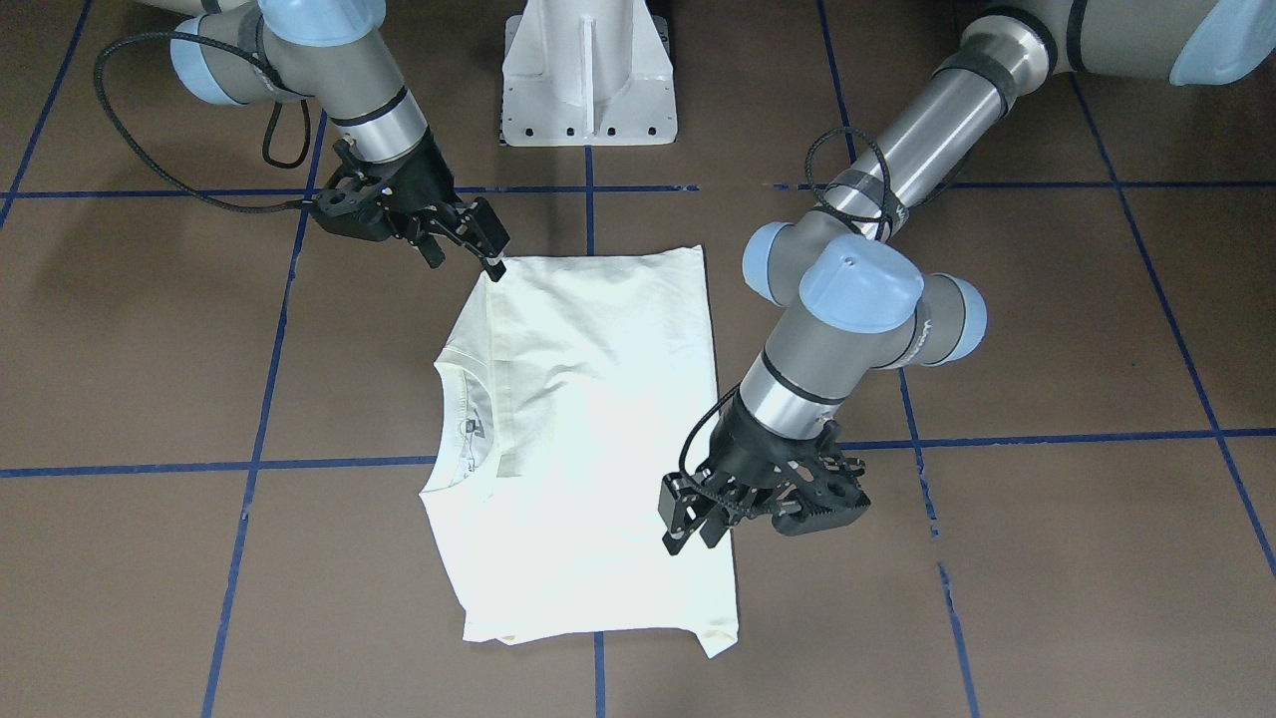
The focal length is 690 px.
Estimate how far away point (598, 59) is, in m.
0.949
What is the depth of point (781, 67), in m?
1.122
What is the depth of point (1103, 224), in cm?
101.8
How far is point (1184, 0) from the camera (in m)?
0.605
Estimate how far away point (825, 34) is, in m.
1.158
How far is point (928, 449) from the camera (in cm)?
85.7
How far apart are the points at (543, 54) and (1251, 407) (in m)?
1.082
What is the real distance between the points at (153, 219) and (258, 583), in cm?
54.0
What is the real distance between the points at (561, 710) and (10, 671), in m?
0.568
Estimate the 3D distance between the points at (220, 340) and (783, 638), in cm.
77.7
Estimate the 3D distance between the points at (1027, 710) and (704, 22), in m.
1.074
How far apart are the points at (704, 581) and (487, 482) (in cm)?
27.4
